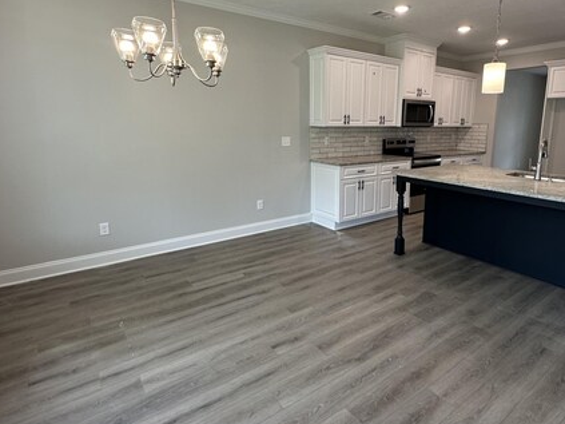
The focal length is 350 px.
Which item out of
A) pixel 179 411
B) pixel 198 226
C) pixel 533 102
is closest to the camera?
pixel 179 411

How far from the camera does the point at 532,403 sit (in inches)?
70.1

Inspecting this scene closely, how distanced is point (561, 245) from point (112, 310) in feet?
12.4

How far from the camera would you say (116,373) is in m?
2.30

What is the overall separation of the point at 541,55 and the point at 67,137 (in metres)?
6.54

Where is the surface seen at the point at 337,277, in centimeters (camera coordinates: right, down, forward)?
(54, 61, 334)

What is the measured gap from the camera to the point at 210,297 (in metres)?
3.12

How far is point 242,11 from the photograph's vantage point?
3.97 meters

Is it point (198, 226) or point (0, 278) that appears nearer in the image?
point (0, 278)

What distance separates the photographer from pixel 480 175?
3.24 metres

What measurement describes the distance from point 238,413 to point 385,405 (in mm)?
760

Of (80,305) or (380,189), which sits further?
(380,189)

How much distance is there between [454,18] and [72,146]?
437cm

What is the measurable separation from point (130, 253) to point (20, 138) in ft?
4.61

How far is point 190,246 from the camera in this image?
168 inches

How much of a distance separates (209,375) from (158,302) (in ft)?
3.47

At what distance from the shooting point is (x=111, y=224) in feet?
12.5

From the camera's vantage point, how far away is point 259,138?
4.44 meters

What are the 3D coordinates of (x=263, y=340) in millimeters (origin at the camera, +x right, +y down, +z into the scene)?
(-103, 861, 2497)

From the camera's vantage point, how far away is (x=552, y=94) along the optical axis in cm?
468

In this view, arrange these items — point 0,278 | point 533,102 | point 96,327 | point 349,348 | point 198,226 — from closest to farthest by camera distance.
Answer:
point 349,348
point 96,327
point 0,278
point 198,226
point 533,102

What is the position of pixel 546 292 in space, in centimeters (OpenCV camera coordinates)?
(232, 70, 284)
